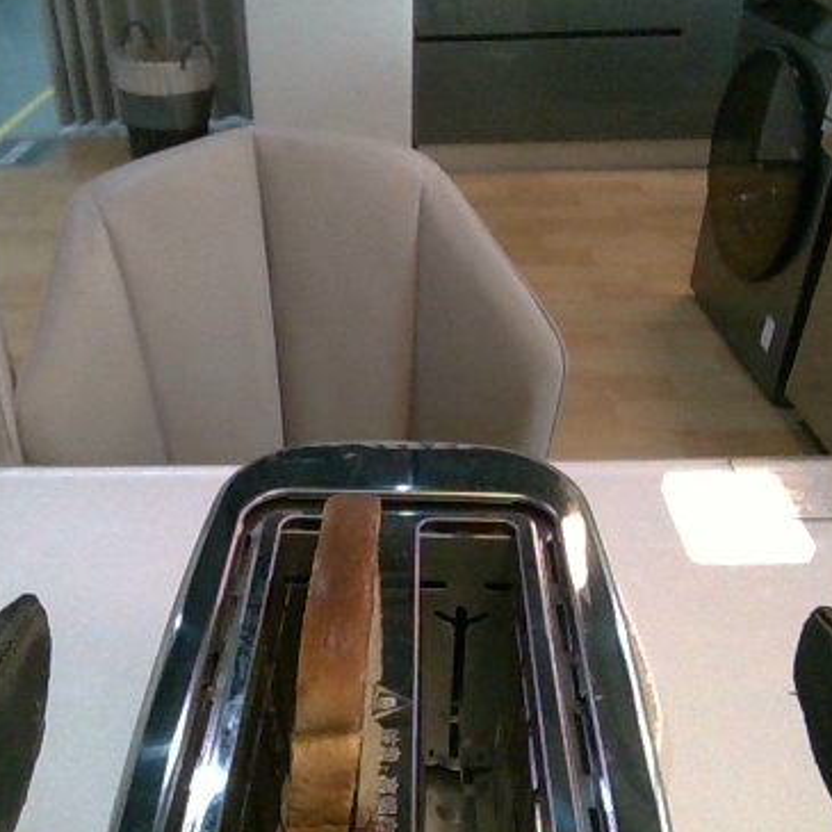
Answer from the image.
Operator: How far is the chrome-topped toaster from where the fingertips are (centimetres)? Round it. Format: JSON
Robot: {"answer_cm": 18}
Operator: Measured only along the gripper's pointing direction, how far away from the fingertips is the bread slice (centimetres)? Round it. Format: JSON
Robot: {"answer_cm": 10}
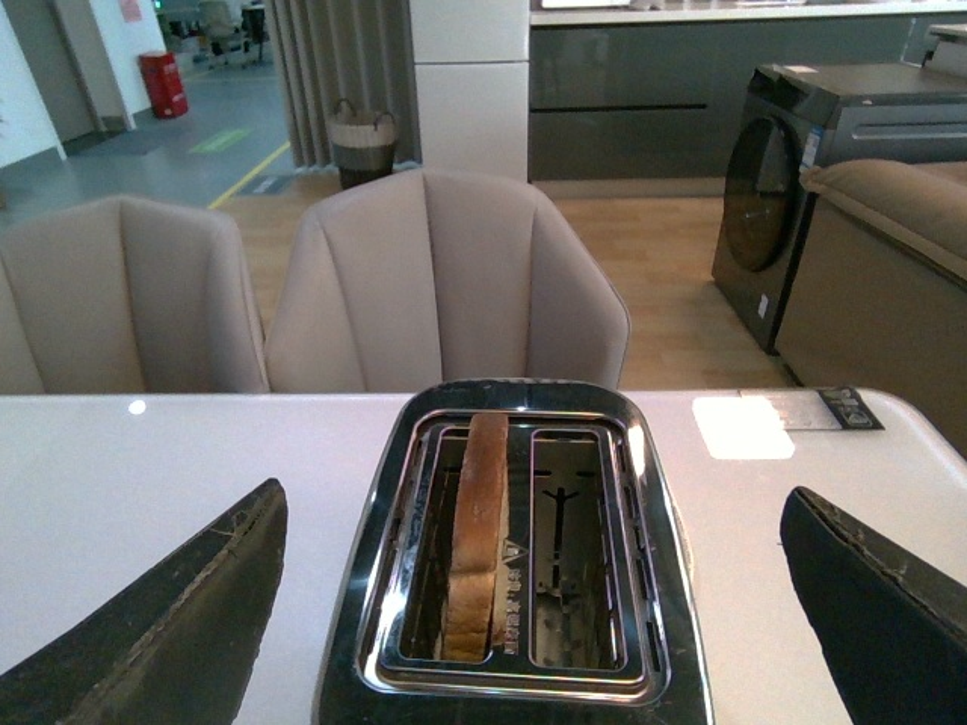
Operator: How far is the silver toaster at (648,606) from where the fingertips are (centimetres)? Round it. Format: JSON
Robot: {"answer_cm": 18}
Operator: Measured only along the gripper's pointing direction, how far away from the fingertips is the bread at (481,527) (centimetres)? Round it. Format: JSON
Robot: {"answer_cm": 10}
